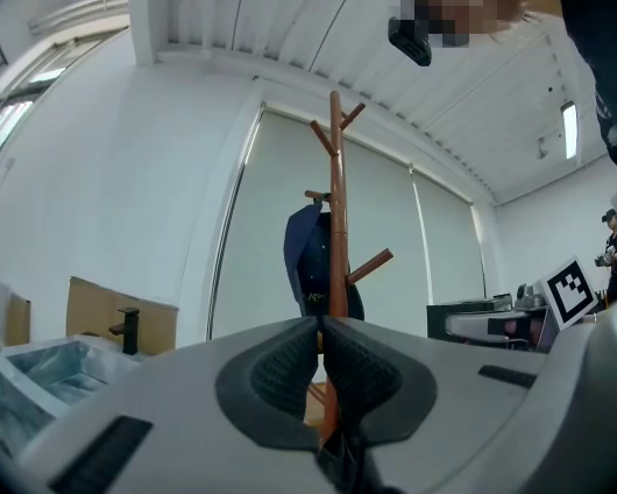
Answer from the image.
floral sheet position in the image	no floral sheet in this image
depth of the spot at x=385, y=139	170 cm
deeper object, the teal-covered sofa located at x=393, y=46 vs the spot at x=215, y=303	teal-covered sofa not found
the coat stand located at x=335, y=216 depth estimate	34 cm
